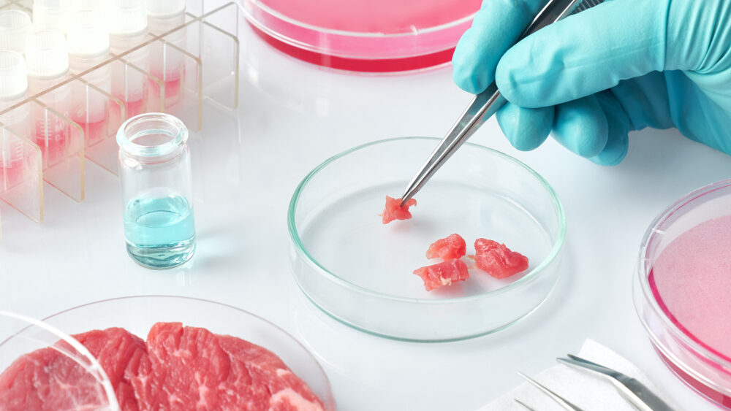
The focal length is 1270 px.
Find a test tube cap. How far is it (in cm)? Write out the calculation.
Position in the image: (47, 55)
Endpoints: (47, 30), (47, 78)
Apparent size = 78 - 30 = 48 px
True size: about 1.8 cm
Depth = focal length * true size / apparent size = 1270 * 1.8 / 48 = 47.6 cm
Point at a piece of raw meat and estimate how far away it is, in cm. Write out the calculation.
Position in the image: (498, 259)
Endpoints: (474, 249), (525, 269)
Apparent size = sqrt((525 - 474)^2 + (269 - 249)^2) = 55 px
True size: about 1.9 cm
Depth = focal length * true size / apparent size = 1270 * 1.9 / 55 = 43.9 cm
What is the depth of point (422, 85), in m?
0.538
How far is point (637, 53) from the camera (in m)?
0.437
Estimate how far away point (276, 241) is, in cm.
45.5
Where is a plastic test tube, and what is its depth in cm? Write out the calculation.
Position in the image: (58, 99)
Endpoints: (46, 31), (52, 165)
Apparent size = sqrt((52 - 46)^2 + (165 - 31)^2) = 134 px
True size: about 5.0 cm
Depth = focal length * true size / apparent size = 1270 * 5.0 / 134 = 47.4 cm
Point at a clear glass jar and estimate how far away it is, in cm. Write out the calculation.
Position in the image: (156, 190)
Endpoints: (150, 113), (162, 268)
Apparent size = sqrt((162 - 150)^2 + (268 - 113)^2) = 155 px
True size: about 5.4 cm
Depth = focal length * true size / apparent size = 1270 * 5.4 / 155 = 44.2 cm
